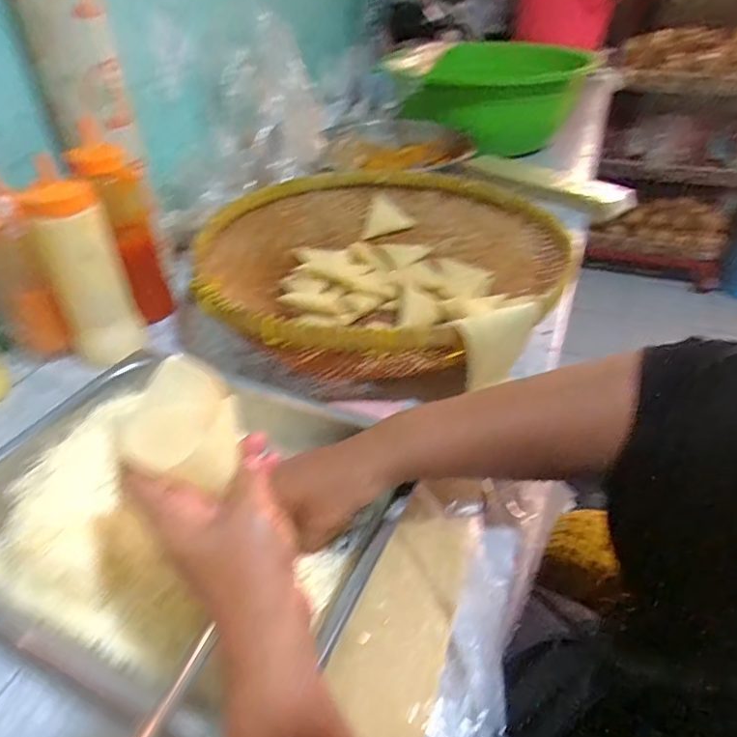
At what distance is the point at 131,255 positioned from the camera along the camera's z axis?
2.183 feet

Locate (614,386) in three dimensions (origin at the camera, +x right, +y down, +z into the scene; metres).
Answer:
(0.163, 0.012, 0.368)

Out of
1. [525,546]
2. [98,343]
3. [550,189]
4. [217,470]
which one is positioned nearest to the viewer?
[217,470]

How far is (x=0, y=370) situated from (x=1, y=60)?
1.099 ft

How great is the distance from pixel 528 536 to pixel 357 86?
1298 mm

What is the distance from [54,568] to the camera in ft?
1.227

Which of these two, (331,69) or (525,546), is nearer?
(525,546)

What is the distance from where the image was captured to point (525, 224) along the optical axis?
28.06 inches

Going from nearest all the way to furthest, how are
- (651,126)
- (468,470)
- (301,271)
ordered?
(468,470), (301,271), (651,126)

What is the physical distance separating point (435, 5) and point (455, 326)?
1.338 m

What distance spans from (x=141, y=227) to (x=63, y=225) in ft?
0.423

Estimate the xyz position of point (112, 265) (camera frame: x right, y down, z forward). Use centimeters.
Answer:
(-27.2, -10.9, 58.3)

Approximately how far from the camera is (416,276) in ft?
2.255

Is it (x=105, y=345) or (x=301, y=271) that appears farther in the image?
(x=301, y=271)

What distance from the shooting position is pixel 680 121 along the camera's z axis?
1.714 metres

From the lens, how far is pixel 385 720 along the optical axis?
31.8 centimetres

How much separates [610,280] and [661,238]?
26.4 cm

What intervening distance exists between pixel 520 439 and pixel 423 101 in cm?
92.4

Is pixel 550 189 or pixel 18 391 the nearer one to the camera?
pixel 18 391

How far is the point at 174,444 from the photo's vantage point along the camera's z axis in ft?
0.956

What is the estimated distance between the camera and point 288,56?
71.9 centimetres

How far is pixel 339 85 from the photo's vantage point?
4.313 feet

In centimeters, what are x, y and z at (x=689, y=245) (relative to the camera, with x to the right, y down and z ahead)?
(121.3, -46.2, 212.9)
